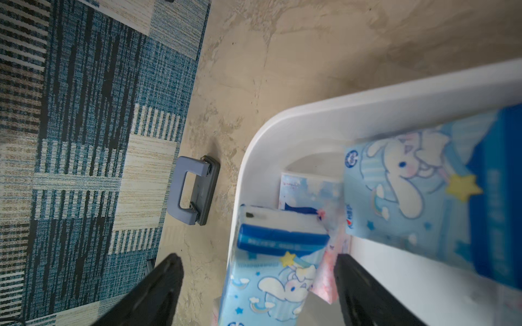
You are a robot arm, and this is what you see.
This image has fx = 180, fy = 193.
How big is the sideways gap from the hand to the cartoon-printed blue packet seen at column 273, row 271, and which way?

0.008 metres right

Would you say the end effector should go up or down, in its camera view, to point directly at the cartoon-printed blue packet seen at column 273, row 271?

down

